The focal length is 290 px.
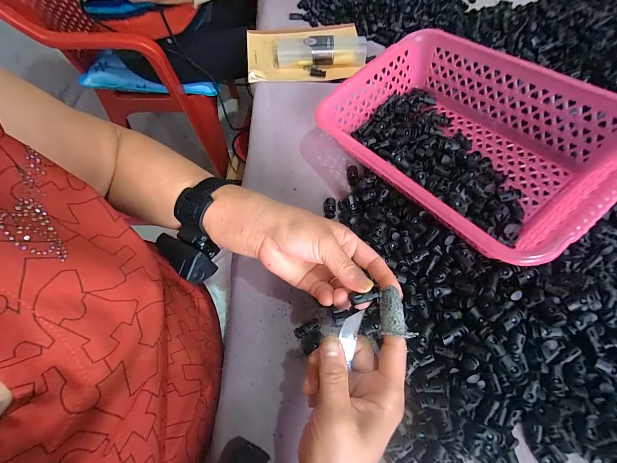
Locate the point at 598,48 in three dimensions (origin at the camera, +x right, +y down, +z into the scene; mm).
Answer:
(396, -250, 395)

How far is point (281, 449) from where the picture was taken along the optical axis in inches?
11.06

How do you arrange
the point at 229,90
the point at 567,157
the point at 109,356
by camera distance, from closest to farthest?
the point at 109,356 < the point at 567,157 < the point at 229,90

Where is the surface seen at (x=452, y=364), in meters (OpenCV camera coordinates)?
(0.143, 0.132, 0.287)

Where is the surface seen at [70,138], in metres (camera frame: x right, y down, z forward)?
(-0.194, -0.076, 0.236)

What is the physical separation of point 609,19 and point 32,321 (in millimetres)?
760

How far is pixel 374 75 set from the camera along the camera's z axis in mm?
402

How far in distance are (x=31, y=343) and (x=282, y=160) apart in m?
0.329

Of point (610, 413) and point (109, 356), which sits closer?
point (109, 356)

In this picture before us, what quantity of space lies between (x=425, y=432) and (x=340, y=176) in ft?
1.023

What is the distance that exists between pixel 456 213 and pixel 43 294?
31.9 centimetres

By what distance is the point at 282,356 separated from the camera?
31.6cm

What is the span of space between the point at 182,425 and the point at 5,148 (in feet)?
0.813

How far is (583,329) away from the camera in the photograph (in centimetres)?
28.1

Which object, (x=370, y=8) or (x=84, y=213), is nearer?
(x=84, y=213)

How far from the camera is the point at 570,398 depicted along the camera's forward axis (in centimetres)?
27.8

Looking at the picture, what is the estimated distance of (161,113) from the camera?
787 millimetres

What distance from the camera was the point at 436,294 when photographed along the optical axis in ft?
1.050

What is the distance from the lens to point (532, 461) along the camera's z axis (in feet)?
0.929

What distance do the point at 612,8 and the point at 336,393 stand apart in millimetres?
689

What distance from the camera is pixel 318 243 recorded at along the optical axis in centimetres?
25.3

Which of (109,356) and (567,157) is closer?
(109,356)

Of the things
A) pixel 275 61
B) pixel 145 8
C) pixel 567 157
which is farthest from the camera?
pixel 145 8
